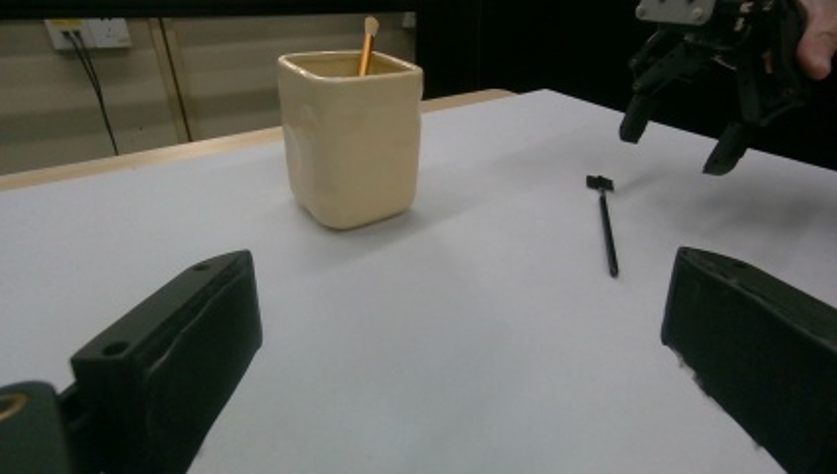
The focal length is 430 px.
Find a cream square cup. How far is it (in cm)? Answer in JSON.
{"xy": [350, 113], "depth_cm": 26.5}
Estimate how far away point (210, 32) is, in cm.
131.3
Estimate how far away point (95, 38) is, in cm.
111.1
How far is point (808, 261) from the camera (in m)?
0.319
